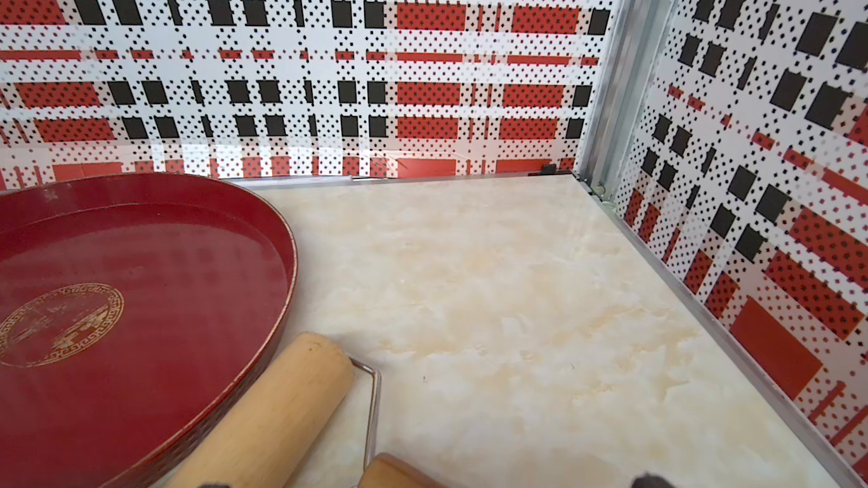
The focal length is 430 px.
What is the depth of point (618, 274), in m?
0.342
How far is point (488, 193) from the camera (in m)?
0.435
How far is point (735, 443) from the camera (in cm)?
23.4
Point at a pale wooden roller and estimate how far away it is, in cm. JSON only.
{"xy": [254, 447], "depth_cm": 18.7}
